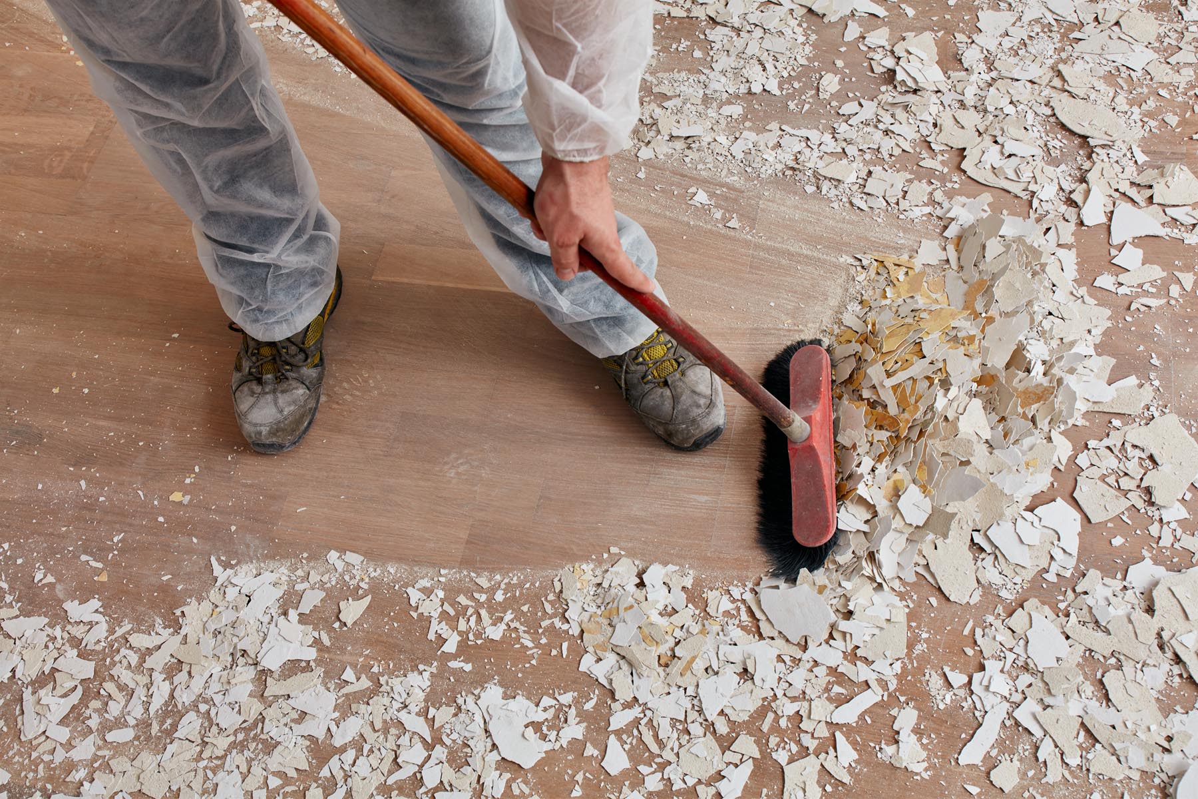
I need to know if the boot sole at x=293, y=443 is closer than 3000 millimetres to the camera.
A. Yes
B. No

A. Yes

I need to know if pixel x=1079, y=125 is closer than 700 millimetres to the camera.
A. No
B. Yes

A. No

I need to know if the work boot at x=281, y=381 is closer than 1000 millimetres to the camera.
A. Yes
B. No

B. No

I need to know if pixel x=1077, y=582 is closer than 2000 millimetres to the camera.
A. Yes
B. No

A. Yes

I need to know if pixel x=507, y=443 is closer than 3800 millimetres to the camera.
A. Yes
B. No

A. Yes

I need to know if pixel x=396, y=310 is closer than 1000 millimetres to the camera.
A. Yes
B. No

B. No

